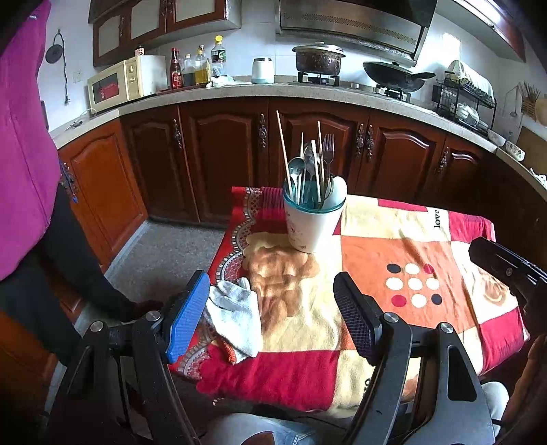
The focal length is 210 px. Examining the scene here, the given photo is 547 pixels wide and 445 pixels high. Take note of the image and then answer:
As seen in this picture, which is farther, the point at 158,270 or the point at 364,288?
the point at 158,270

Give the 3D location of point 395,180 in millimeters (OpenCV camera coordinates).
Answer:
(578, -203, 845)

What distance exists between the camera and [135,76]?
81.4 centimetres

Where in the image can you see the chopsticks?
(284, 155)

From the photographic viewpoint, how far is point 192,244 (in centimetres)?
116.9

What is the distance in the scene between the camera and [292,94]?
2.240 ft

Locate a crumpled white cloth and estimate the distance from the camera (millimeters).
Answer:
(236, 316), 306 millimeters

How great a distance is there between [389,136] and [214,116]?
0.74 meters

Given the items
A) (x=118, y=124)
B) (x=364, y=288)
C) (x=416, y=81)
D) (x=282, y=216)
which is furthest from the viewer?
(x=118, y=124)

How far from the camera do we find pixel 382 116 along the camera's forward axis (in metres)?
0.68

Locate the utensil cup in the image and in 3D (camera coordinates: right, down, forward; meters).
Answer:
(312, 224), at (0.075, 0.001, 0.372)

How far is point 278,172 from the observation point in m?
0.93

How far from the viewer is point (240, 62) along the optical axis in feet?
3.46

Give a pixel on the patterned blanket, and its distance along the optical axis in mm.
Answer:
[403,249], 431 mm

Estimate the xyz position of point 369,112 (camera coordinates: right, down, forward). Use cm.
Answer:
(39.0, -43.8, 68.1)

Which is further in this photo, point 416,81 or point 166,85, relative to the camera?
point 166,85

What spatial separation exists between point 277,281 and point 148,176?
103.5 centimetres

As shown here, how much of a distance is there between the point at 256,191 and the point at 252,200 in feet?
0.08

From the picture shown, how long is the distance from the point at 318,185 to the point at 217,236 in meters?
0.92

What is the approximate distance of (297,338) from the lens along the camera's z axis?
0.963ft

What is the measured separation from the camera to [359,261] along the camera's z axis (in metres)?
0.41
